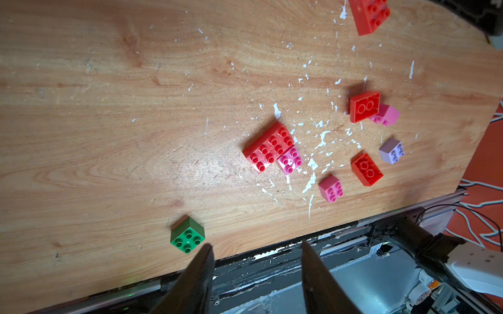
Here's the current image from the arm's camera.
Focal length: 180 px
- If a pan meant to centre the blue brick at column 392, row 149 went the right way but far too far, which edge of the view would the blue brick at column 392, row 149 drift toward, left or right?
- left
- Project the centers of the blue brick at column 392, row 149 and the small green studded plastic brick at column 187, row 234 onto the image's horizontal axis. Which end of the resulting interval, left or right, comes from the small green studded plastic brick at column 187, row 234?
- left
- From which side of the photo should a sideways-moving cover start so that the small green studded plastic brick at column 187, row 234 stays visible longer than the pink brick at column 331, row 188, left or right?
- right
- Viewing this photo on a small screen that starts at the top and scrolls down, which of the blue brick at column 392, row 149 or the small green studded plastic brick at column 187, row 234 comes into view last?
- the small green studded plastic brick
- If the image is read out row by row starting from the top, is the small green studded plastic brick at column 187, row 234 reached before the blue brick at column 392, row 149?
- no
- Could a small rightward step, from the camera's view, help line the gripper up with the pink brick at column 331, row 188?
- yes
